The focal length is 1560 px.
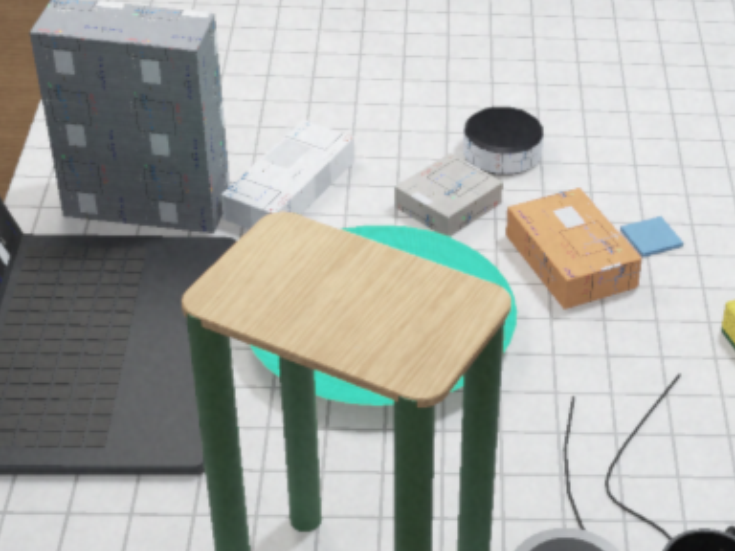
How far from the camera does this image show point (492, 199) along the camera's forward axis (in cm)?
158.2

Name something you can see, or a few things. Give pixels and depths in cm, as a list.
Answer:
- box (573, 247): 148.3 cm
- laptop (12, 320): 144.8 cm

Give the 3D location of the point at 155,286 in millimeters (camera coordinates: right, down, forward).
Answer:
(-196, 10, 1485)

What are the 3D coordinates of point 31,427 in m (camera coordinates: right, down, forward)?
(-0.280, 0.128, 1.343)

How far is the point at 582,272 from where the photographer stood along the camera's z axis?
1454mm

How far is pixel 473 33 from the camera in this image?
185.3 centimetres

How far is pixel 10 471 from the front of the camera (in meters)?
1.314

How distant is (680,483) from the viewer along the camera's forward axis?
1.298 meters

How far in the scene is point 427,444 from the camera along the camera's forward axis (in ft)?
3.197

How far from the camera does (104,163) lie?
1532 millimetres

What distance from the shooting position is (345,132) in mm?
1696

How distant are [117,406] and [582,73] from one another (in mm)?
714

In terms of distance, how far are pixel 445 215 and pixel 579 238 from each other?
13.7 cm
